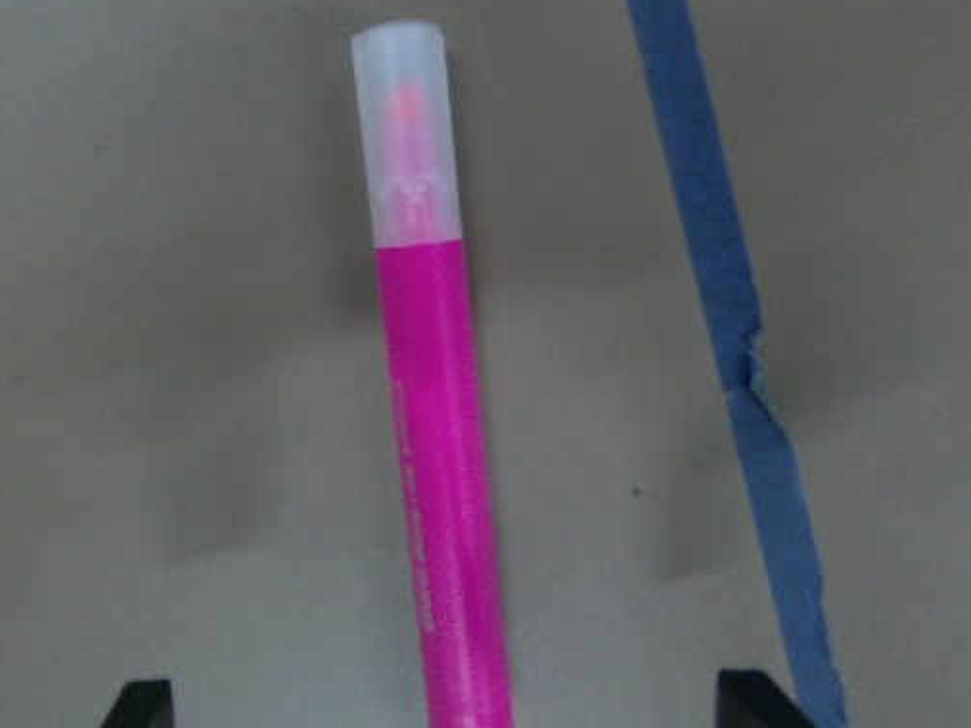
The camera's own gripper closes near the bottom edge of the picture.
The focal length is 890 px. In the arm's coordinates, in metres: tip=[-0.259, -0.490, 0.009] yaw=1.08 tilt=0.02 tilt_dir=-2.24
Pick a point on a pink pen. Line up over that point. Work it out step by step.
Pink pen: pixel (439, 491)
Where the gripper would land: (438, 692)
Error right in the picture ≈ 0.000 m
Error up in the picture ≈ 0.038 m
Picture right, in the arm's axes = (cos(yaw), sin(yaw)) = (cos(1.08), sin(1.08)) = (0.471, 0.882)
Picture up, in the arm's axes = (-sin(yaw), cos(yaw)) = (-0.882, 0.471)
Move = error right × picture right + error up × picture up = 0.000 × (0.471, 0.882) + 0.038 × (-0.882, 0.471) = (-0.034, 0.018) m
Goal = tip + move = (-0.259, -0.490) + (-0.034, 0.018) = (-0.293, -0.472) m
Length of the move = √((-0.034)² + 0.018²) = 0.038 m
Lined up to begin with (within 0.02 m)? 0.038 ≥ 0.02, so no
